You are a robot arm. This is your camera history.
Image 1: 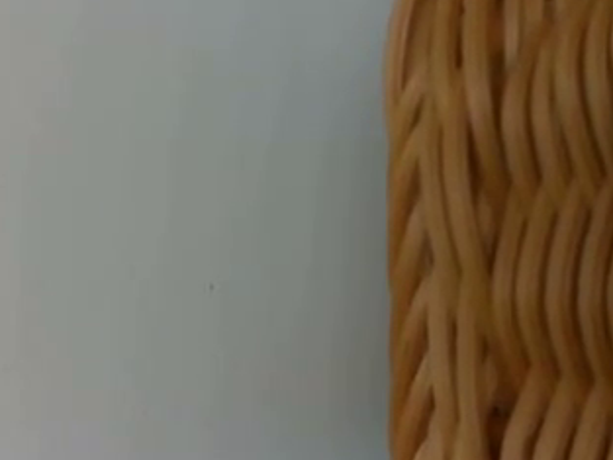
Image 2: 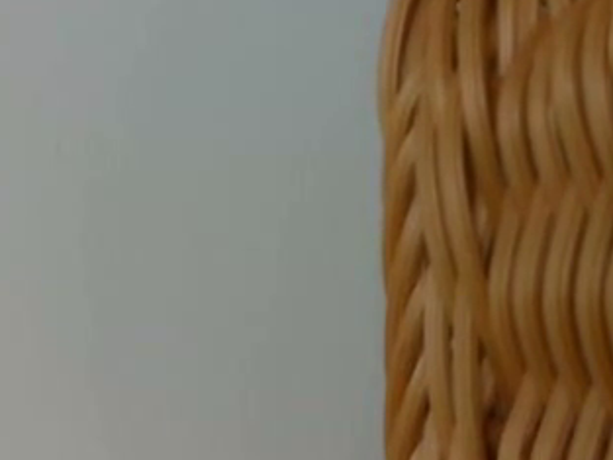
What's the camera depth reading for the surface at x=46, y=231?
0.255 m
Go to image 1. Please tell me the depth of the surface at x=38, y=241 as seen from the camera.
0.233 m
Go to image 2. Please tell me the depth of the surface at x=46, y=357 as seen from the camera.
0.252 m
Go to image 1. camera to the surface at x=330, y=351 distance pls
0.288 m
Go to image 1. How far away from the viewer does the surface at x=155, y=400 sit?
0.256 m
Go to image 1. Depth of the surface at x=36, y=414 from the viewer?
0.237 m
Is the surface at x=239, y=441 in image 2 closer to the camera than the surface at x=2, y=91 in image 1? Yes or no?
no
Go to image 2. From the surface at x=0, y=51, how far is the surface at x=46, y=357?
0.065 m
